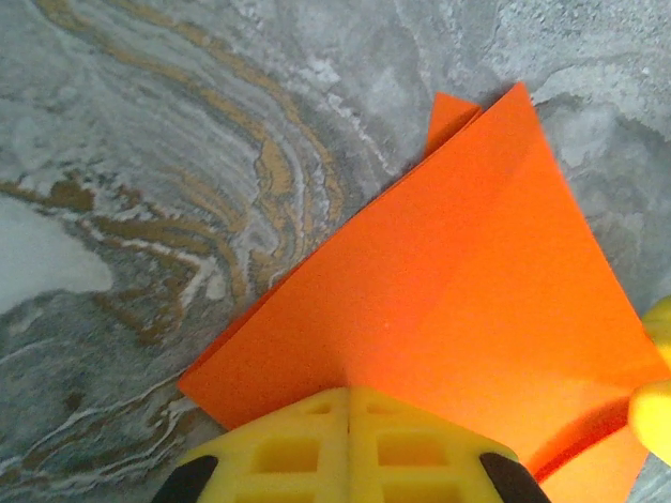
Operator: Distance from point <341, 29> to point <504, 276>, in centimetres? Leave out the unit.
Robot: 7.0
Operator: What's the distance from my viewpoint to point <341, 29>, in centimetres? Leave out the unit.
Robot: 7.5
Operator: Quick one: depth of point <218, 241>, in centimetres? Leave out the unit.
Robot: 7.3
